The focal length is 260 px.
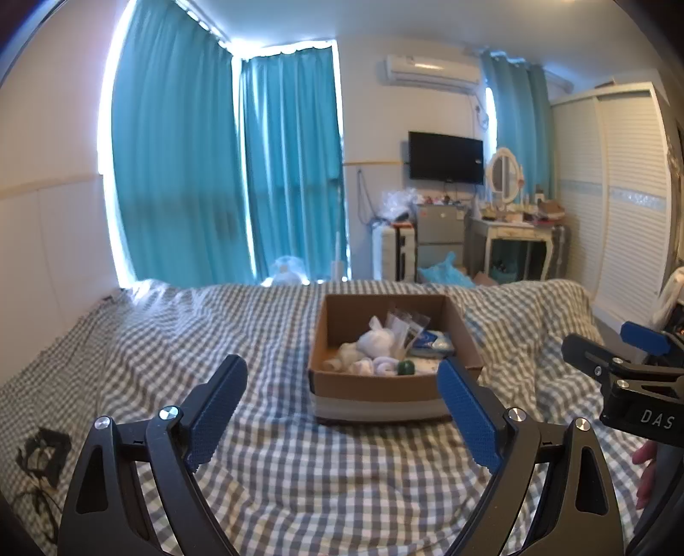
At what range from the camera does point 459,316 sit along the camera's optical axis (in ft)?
1.248

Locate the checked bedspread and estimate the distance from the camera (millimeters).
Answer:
(171, 342), 420 millimeters

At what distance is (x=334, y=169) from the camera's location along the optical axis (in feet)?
7.257

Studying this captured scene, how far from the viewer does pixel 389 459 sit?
0.261m

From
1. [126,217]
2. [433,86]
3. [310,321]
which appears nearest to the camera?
[310,321]

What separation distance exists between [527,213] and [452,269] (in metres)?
1.110

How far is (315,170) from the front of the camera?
2.204 m

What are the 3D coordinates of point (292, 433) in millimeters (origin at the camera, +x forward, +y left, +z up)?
(305, 61, -190)

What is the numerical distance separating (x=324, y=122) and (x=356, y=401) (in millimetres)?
2391

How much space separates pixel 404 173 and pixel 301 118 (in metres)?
1.051

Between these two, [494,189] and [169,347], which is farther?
[494,189]

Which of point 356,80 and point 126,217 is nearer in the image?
point 126,217

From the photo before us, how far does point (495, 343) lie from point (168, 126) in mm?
1754

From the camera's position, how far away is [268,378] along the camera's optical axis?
1.336ft

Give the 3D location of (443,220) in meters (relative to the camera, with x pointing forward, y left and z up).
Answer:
(1.888, -0.803, 0.518)

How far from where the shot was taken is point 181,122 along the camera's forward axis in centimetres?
116.8

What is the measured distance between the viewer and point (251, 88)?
1.867 m

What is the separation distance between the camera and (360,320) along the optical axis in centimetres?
46.4
